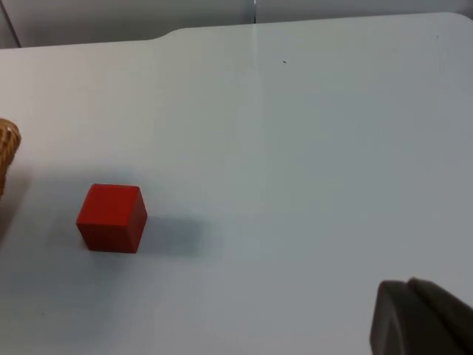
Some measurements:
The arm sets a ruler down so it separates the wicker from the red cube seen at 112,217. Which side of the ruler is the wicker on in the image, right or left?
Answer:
left
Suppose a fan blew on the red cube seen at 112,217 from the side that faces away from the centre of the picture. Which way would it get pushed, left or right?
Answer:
right
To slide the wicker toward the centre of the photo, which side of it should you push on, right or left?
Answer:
left
